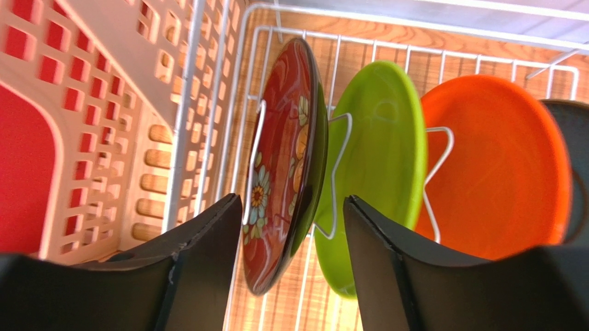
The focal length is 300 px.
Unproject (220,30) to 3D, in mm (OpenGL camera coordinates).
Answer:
(-48, 91, -201)

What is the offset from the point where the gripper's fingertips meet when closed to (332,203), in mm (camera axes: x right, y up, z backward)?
(29, -10, -57)

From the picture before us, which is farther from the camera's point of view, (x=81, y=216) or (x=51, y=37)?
(x=81, y=216)

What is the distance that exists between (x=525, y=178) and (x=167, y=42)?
191 millimetres

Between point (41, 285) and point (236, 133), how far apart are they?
243 mm

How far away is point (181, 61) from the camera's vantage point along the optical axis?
0.17 metres

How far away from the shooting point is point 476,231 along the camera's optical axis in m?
0.17

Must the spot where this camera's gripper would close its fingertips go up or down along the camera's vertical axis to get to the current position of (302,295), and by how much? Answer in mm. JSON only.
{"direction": "down", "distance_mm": 106}

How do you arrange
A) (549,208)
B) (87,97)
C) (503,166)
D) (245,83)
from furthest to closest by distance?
(245,83)
(87,97)
(503,166)
(549,208)

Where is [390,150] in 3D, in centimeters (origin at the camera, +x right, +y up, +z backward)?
(5.1, 0.7, -15.0)

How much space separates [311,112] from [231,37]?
0.470 ft

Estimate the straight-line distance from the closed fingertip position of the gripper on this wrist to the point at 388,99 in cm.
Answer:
7.5

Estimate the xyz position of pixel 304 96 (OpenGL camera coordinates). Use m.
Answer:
(0.006, 0.032, -0.138)

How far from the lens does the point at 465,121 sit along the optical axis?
18.5cm

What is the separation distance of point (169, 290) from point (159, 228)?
0.23 meters

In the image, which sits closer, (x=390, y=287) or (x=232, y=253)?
(x=390, y=287)

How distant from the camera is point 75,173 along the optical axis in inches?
8.40

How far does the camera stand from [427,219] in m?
0.20

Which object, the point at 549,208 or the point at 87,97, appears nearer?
the point at 549,208

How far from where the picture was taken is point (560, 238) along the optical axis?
0.423ft

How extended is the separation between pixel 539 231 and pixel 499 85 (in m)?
0.08

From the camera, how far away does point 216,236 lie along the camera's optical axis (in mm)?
106

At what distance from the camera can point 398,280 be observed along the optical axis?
69mm

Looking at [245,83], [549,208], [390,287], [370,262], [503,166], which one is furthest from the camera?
[245,83]

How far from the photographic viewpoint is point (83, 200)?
0.22m

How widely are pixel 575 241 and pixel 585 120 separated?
7.2 cm

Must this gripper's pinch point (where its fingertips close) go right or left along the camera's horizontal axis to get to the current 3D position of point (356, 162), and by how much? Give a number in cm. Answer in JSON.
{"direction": "right", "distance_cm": 4.3}
